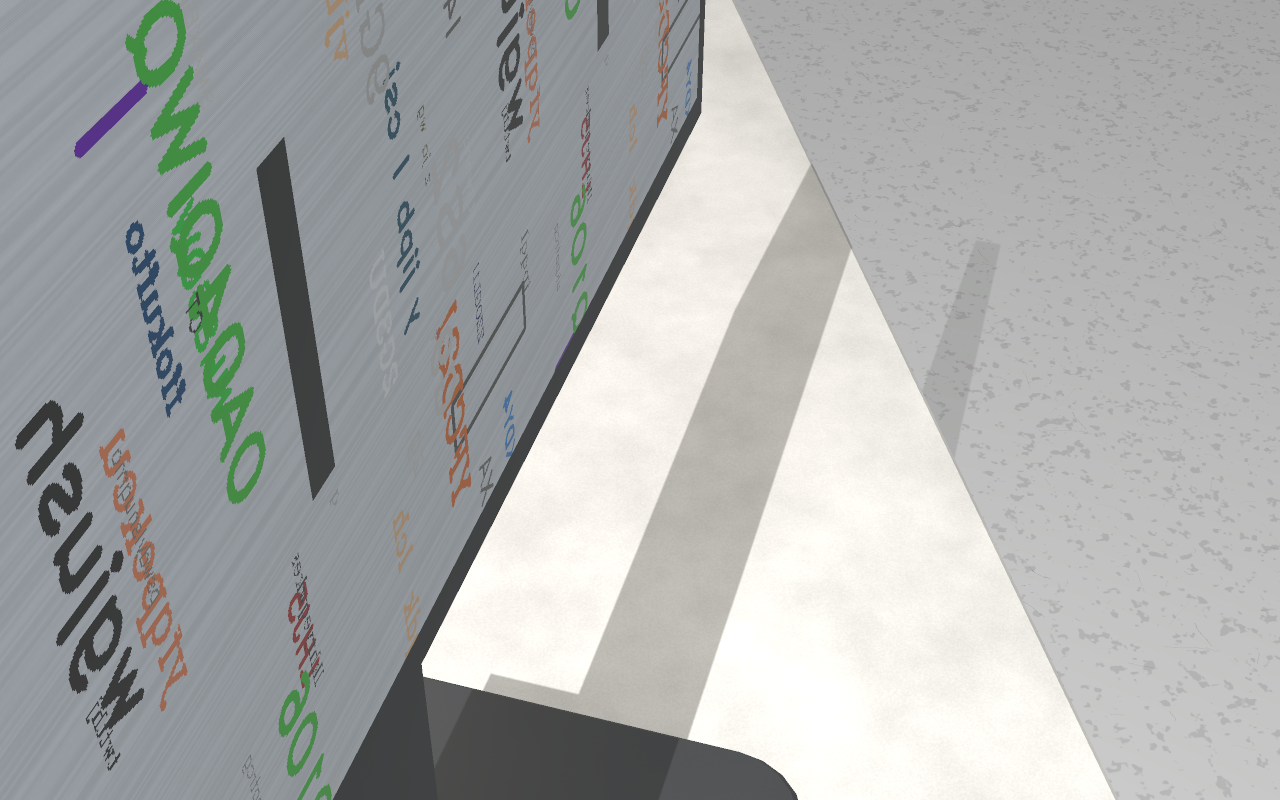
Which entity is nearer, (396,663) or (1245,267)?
(396,663)

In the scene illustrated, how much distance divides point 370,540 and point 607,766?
216 mm

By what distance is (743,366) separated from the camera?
68.0 centimetres

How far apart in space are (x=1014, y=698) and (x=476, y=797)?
0.18m

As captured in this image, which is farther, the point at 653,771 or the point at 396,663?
the point at 653,771

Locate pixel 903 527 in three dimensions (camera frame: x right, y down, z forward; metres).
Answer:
(0.097, 0.047, 0.610)

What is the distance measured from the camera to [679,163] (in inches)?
31.37

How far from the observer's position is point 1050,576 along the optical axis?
1420 mm

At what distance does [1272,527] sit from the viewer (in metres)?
1.47

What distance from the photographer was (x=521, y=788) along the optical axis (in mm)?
509

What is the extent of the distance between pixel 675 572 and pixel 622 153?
0.19 metres

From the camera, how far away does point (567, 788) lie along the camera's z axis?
50.9cm

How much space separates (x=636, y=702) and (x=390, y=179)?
0.29m

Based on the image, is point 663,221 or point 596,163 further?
point 663,221

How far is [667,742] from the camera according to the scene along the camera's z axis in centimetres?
52.2

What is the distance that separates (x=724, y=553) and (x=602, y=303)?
0.525 feet

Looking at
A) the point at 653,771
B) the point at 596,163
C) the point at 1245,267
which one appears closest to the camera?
the point at 596,163

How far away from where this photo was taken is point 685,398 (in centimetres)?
66.5

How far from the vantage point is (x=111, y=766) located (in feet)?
0.78

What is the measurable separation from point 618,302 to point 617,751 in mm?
246

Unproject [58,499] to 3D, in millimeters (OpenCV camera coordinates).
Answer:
(-74, 13, 210)

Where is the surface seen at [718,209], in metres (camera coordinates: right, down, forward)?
(0.037, -0.089, 0.767)

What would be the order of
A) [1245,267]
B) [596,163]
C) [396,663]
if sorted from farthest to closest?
[1245,267], [596,163], [396,663]
